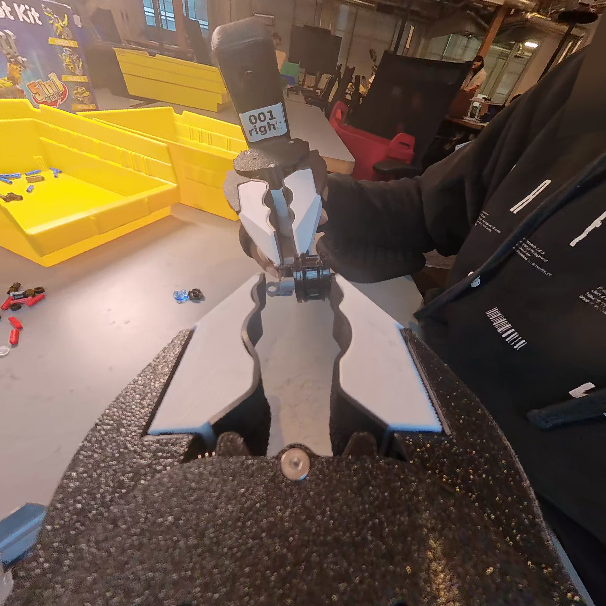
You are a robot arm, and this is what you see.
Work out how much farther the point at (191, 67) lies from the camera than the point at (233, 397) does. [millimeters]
Approx. 673mm

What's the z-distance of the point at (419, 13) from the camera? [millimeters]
Approx. 4626mm

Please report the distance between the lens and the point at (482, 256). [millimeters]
Approx. 261mm

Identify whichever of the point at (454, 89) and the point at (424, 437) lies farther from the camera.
The point at (454, 89)

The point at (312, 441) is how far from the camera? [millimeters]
Approx. 202mm

